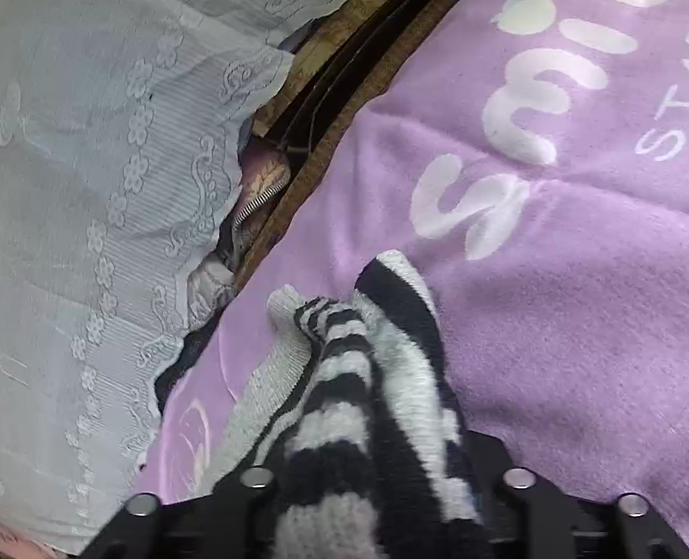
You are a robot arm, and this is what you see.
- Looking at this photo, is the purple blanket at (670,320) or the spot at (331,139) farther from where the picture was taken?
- the spot at (331,139)
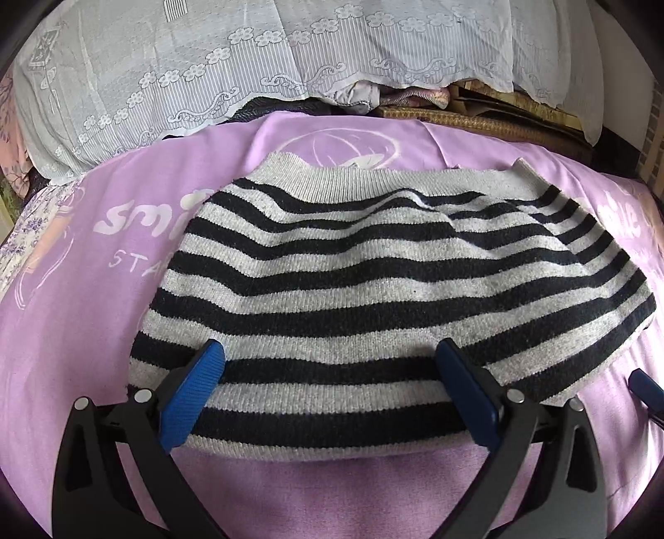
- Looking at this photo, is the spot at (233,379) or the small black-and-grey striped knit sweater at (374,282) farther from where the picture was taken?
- the small black-and-grey striped knit sweater at (374,282)
